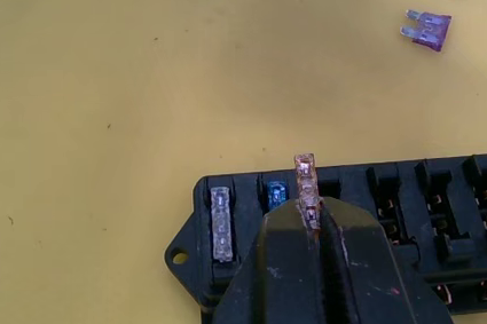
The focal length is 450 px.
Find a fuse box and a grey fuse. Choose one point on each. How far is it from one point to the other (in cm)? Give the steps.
Fuse box: at (409, 213), depth ≈ 13.4 cm
Grey fuse: at (221, 224), depth ≈ 12.5 cm
Difference in the image plane ≈ 5.5 cm
Depth difference = 13.4 - 12.5 = 0.9 cm
Straight-line distance = sqrt(difference in the image plane^2 + depth difference^2) = sqrt(5.5^2 + 0.9^2) = 5.6 cm
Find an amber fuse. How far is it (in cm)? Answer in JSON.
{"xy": [305, 180], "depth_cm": 10.5}
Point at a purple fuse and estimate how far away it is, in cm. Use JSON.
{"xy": [426, 29], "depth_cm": 18.9}
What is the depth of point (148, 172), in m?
0.154
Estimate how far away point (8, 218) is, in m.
0.141
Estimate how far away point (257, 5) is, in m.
0.193
